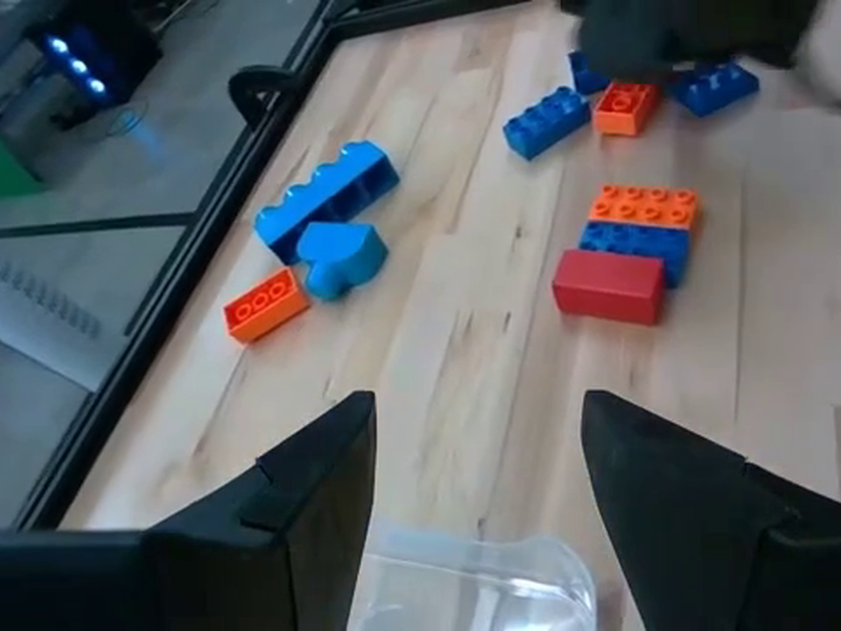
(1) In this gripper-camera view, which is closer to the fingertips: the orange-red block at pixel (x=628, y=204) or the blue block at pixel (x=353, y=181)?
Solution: the orange-red block
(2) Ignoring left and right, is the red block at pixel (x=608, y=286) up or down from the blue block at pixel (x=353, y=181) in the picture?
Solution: down
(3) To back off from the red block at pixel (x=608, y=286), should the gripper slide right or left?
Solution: left
